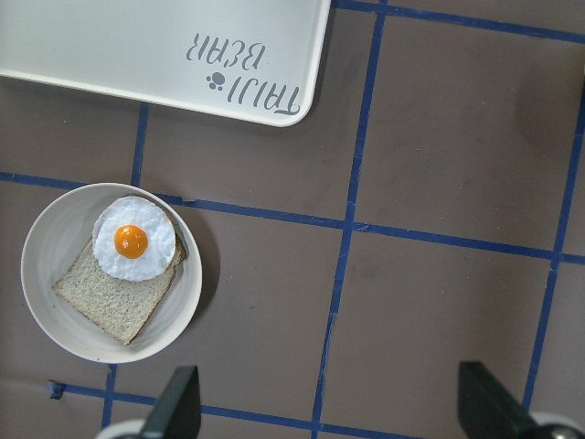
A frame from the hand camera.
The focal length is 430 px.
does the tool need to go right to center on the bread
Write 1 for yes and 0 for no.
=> 0
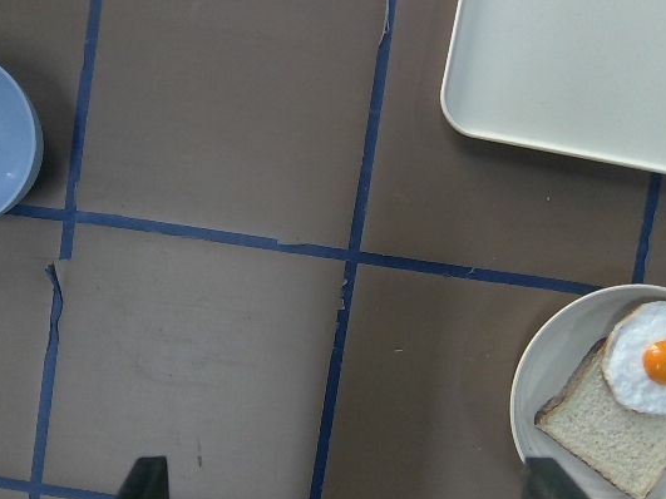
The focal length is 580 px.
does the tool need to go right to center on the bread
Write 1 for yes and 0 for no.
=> 1
